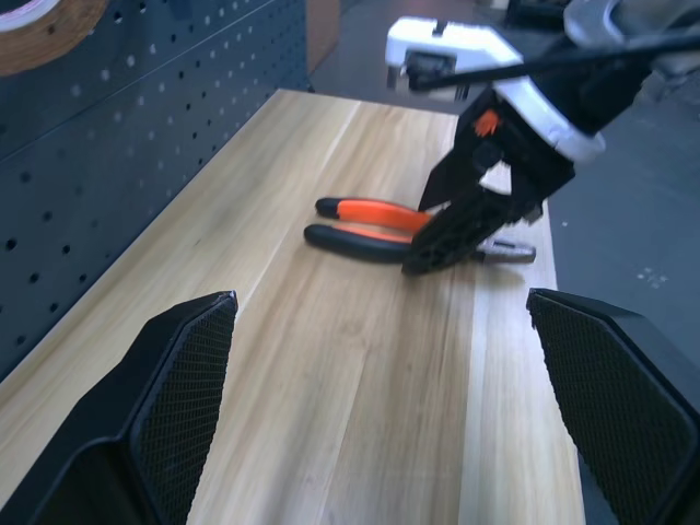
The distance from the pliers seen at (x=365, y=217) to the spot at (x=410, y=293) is 76 millimeters.
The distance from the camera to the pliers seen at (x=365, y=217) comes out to 317 millimeters.
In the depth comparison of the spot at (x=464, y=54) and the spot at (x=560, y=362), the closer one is the spot at (x=560, y=362).
